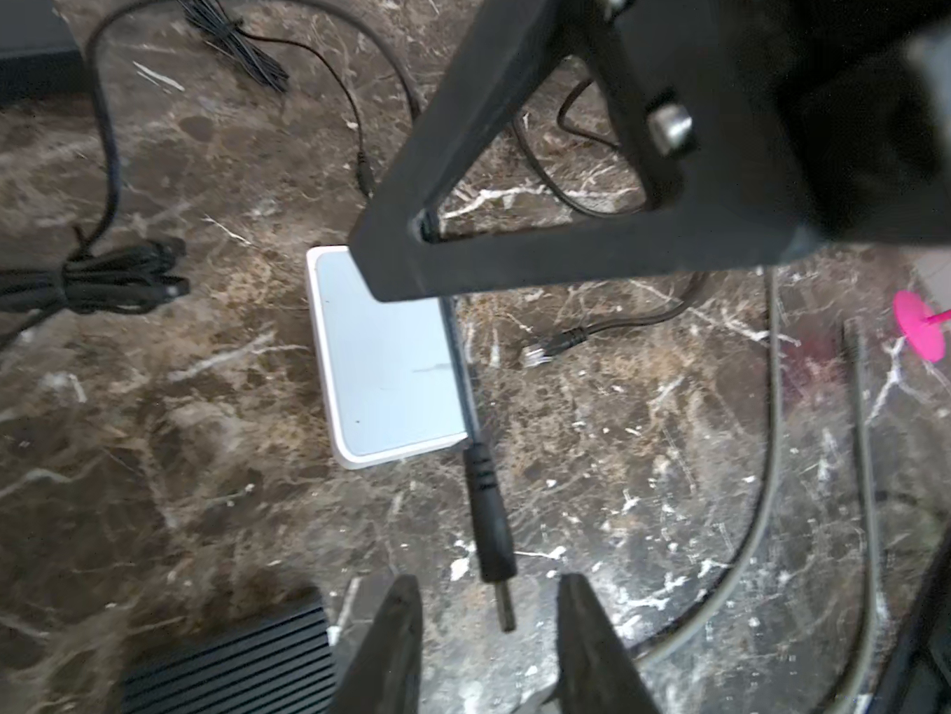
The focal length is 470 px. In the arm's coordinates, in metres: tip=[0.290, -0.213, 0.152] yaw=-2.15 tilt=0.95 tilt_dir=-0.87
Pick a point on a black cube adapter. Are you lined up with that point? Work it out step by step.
Black cube adapter: at (2, 39)
Spot straight below the gripper: (366, 584)
Gap right in the picture: about -0.186 m
Gap up in the picture: about 0.208 m
Picture right, in the arm's axes = (cos(yaw), sin(yaw)) = (cos(-2.15), sin(-2.15)) = (-0.547, -0.837)
Picture up, in the arm's axes = (-sin(yaw), cos(yaw)) = (0.837, -0.547)
Move = gap right * picture right + gap up * picture up = -0.186 * (-0.547, -0.837) + 0.208 * (0.837, -0.547) = (0.276, 0.042) m
Goal = tip + move = (0.290, -0.213) + (0.276, 0.042) = (0.566, -0.171) m
Distance to move = sqrt(0.276^2 + 0.042^2) = 0.279 m
Lined up (within 0.02 m)? 0.279 >= 0.02, so no
